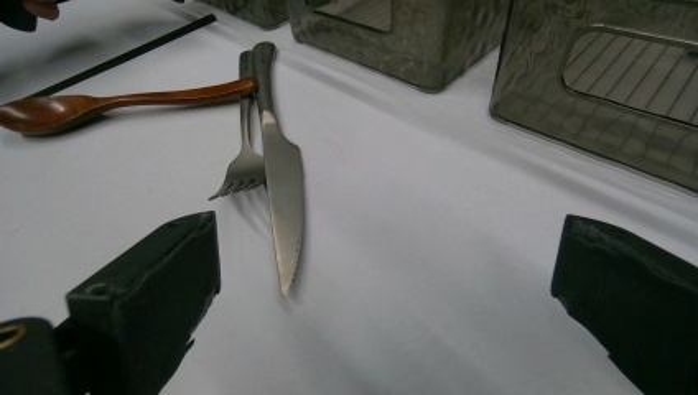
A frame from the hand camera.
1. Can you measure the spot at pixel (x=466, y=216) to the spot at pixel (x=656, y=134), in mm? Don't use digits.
eighty-nine millimetres
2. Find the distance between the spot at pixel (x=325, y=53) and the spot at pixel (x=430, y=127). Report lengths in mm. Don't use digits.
one hundred twenty-three millimetres
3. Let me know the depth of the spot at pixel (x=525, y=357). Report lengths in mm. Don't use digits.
one hundred twenty-three millimetres
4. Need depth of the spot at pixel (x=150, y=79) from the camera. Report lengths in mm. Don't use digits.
two hundred eighty-eight millimetres
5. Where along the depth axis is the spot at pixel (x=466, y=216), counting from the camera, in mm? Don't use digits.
one hundred sixty-six millimetres
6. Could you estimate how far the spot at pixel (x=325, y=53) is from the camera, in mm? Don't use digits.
two hundred eighty-four millimetres
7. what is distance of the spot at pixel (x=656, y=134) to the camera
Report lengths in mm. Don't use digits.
one hundred fifty-seven millimetres
